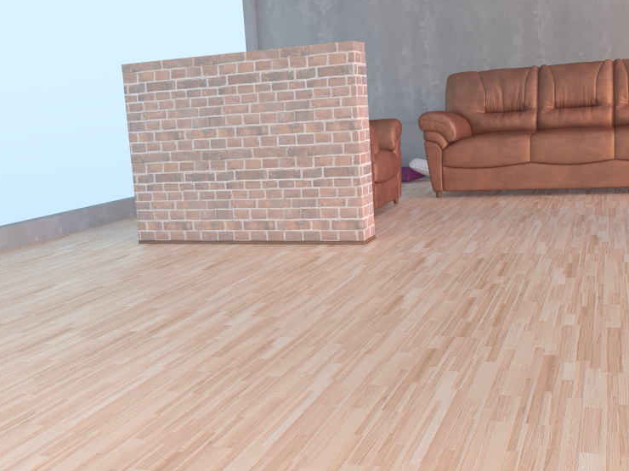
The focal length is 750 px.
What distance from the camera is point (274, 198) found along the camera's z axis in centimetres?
413

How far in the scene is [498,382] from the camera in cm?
193

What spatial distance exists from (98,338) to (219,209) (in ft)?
5.90

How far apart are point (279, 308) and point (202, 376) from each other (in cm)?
72

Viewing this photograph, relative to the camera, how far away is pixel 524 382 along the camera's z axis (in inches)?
75.7

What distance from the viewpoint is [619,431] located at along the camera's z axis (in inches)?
63.5

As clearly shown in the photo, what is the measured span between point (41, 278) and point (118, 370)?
1.62m

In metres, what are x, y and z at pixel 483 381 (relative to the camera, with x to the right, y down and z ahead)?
(0.43, 0.37, 1.95)

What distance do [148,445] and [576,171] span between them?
173 inches

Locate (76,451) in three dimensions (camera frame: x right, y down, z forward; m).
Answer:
(-0.53, 0.48, 1.67)

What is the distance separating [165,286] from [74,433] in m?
1.54

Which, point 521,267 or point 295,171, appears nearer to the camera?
point 521,267

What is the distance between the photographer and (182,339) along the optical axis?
2484mm

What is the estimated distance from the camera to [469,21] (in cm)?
712

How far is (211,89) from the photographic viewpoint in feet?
13.6

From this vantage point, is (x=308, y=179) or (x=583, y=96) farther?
(x=583, y=96)

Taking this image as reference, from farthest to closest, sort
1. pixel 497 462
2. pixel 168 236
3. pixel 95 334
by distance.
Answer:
pixel 168 236 → pixel 95 334 → pixel 497 462

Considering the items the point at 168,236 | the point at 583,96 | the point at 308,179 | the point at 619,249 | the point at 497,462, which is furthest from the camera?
the point at 583,96

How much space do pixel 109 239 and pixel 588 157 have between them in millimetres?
3313

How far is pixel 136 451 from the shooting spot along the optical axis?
1.66 metres

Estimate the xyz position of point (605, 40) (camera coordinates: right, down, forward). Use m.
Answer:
(2.59, -1.74, 6.74)

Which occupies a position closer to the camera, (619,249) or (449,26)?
(619,249)

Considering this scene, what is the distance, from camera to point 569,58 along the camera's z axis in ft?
22.5
